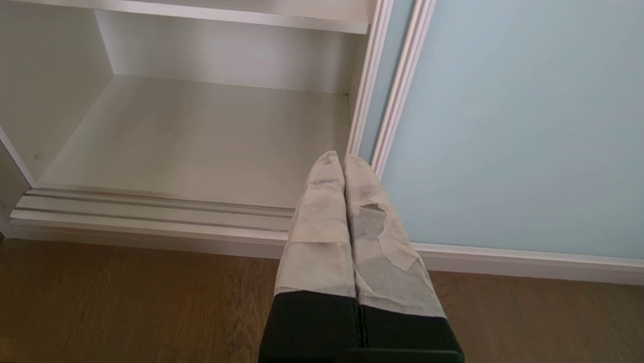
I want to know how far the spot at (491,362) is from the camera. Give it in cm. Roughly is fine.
About 82 centimetres
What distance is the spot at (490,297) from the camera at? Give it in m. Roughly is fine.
About 0.94 metres
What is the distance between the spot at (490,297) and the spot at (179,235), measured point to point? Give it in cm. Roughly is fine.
About 76 centimetres
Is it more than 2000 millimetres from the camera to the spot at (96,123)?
No
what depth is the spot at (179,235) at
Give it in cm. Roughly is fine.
About 84 centimetres
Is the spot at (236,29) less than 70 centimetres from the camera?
No
